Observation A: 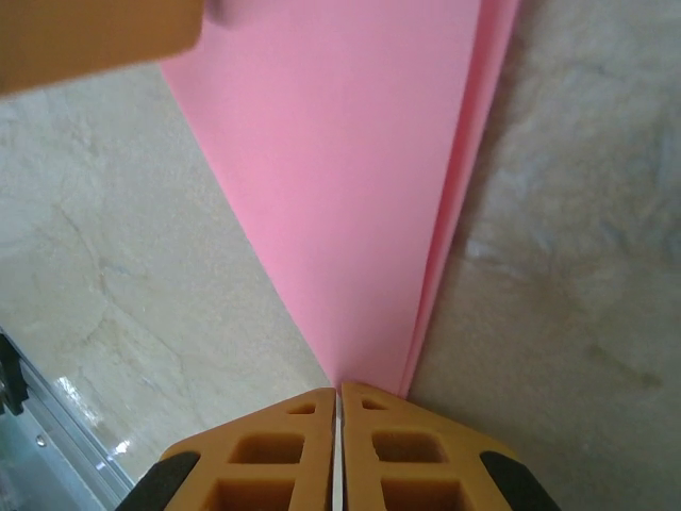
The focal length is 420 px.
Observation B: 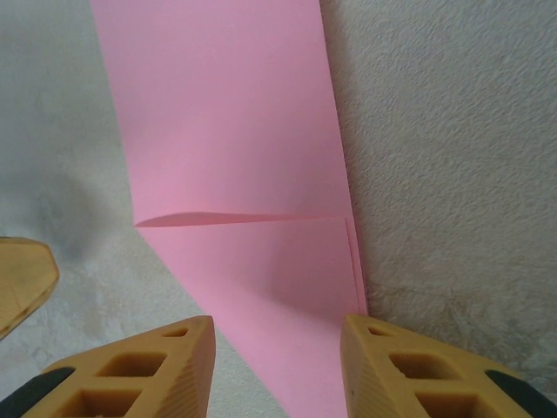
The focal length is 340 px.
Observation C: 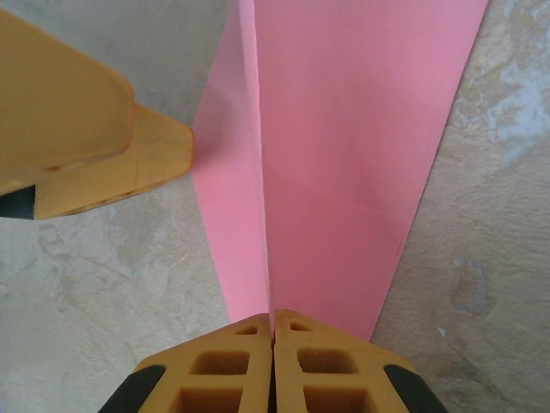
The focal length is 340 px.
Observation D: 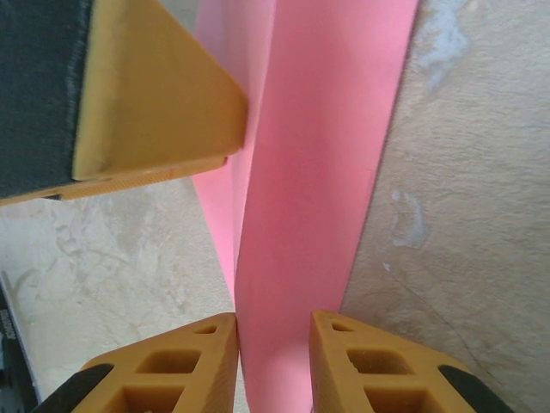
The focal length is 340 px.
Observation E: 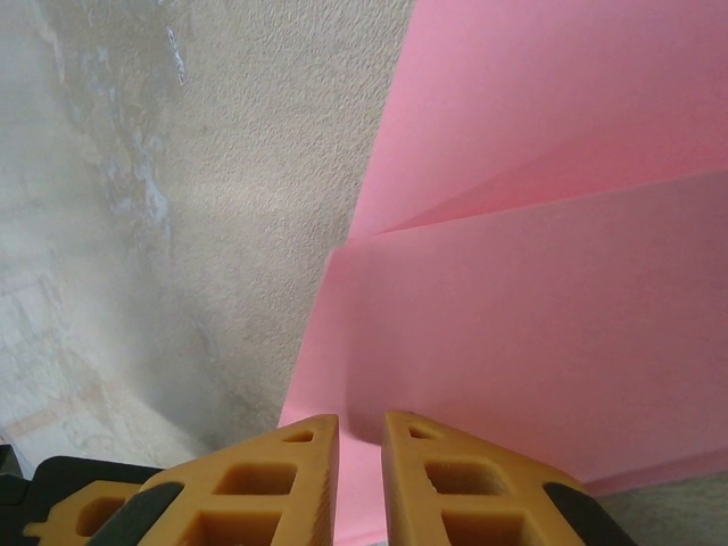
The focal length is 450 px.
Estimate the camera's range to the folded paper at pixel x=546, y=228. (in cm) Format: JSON {"estimate_cm": 5.9}
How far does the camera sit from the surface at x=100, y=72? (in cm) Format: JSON {"estimate_cm": 12.8}
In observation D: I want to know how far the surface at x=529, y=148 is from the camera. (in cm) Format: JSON {"estimate_cm": 6.8}
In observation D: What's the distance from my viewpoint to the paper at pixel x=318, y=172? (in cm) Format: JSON {"estimate_cm": 9.7}
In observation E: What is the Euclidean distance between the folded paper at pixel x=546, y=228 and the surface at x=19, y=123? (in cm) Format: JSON {"estimate_cm": 21.7}
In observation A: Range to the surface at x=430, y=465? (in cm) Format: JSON {"estimate_cm": 6.1}
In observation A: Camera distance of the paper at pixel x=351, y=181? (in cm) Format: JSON {"estimate_cm": 7.3}
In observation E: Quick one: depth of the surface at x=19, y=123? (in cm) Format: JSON {"estimate_cm": 18.6}
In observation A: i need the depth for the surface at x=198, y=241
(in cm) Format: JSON {"estimate_cm": 10.8}
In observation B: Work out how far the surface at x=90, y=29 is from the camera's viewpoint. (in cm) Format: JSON {"estimate_cm": 14.1}
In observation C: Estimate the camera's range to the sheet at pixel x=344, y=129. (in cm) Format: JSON {"estimate_cm": 10.9}
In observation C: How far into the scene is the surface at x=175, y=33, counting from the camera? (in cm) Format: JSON {"estimate_cm": 16.4}
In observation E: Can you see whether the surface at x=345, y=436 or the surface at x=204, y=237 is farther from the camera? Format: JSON {"estimate": "surface at x=204, y=237"}
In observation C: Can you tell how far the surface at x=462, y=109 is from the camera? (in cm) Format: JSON {"estimate_cm": 8.8}
